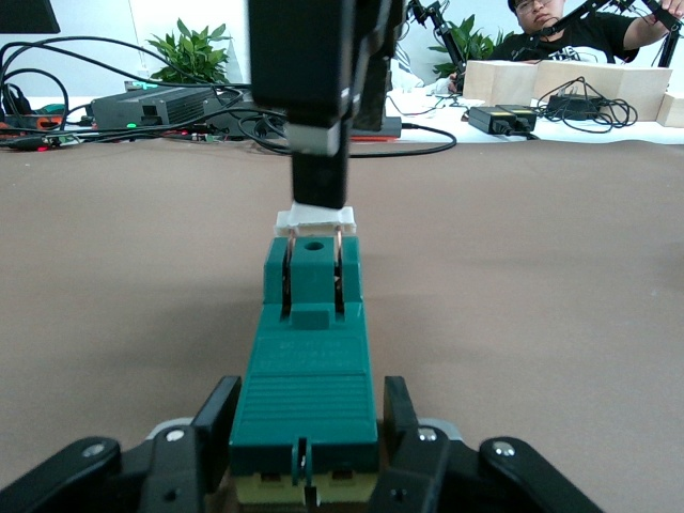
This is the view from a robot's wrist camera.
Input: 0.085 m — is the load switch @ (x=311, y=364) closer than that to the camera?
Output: nope
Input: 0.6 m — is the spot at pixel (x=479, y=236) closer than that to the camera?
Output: yep
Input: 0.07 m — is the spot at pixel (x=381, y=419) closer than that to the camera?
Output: nope
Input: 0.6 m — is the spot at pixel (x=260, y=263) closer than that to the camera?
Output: yep
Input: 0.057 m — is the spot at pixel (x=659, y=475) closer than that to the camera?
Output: nope
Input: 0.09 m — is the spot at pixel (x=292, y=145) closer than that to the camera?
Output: nope
